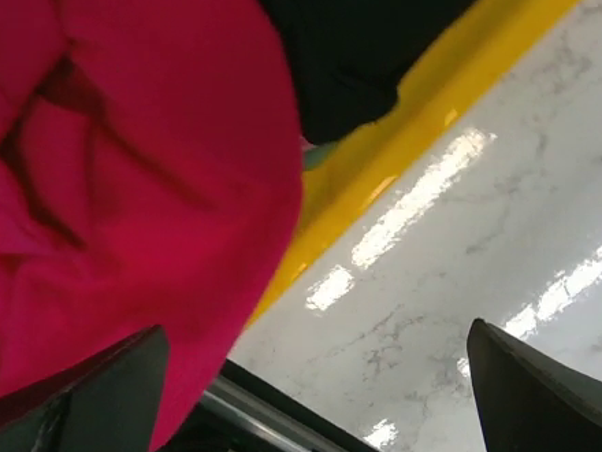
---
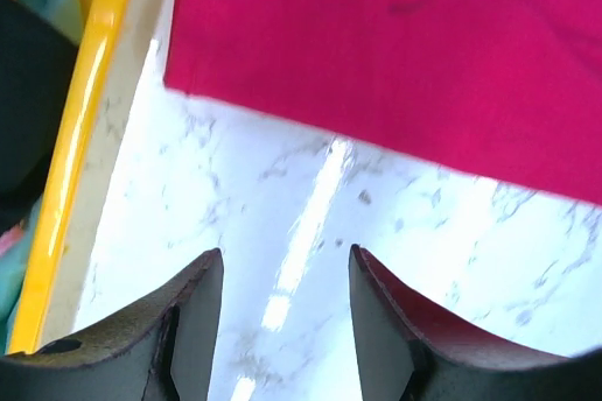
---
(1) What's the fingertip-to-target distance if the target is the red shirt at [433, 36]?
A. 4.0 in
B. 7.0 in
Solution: B.
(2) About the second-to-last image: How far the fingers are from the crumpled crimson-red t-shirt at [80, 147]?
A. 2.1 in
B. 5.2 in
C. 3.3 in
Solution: C.
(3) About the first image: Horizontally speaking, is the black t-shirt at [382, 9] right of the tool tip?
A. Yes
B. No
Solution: A.
